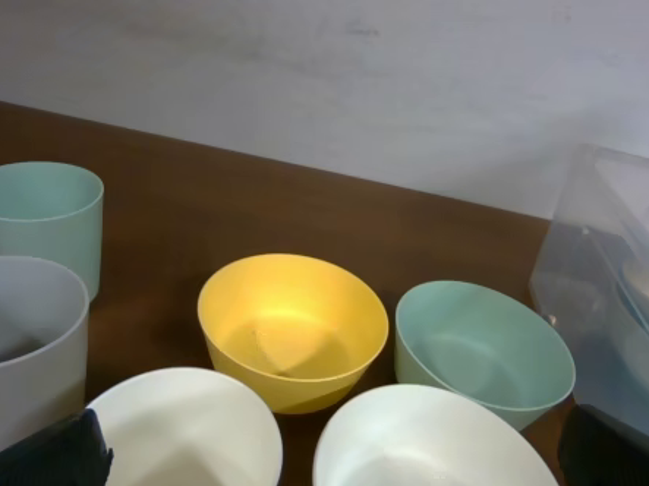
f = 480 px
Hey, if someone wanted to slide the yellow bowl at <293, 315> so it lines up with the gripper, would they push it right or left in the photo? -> right
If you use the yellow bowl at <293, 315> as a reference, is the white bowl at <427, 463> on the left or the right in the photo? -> right
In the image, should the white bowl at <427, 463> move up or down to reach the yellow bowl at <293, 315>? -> up
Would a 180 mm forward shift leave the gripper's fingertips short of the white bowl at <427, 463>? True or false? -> false
